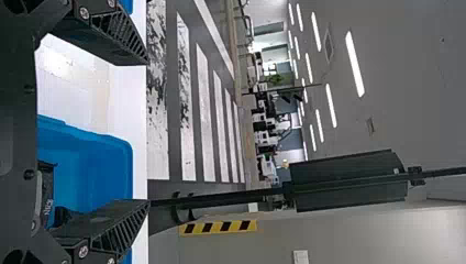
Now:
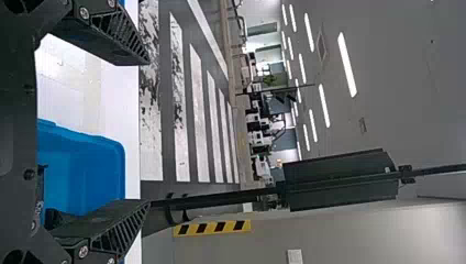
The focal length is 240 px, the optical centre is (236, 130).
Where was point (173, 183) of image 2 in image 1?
[179, 182]
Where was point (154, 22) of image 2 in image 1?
[161, 22]
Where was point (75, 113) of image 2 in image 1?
[84, 112]
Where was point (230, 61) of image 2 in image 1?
[236, 60]
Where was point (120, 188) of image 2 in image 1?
[128, 187]
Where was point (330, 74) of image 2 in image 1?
[337, 73]
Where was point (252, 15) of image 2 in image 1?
[258, 15]
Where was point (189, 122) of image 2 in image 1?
[195, 122]
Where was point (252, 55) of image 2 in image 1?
[258, 55]
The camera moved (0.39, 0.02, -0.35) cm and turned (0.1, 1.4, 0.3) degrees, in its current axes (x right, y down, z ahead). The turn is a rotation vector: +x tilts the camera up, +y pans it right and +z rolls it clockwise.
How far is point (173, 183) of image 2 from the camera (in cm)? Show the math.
In image 1: (179, 182)
Lens distortion: small
With the camera's turn undone = (179, 182) rotated by (-0.1, -1.4, -0.3) degrees = (173, 183)
Shift in x = 173 - 173 = 0 px, too small to triangulate
Depth by eye ≈ 255.6 cm
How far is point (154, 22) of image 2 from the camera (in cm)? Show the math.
In image 1: (161, 22)
Lens distortion: small
With the camera's turn undone = (161, 22) rotated by (-0.1, -1.4, -0.3) degrees = (154, 22)
Shift in x = 154 - 154 = 0 px, too small to triangulate
Depth by eye ≈ 266.2 cm
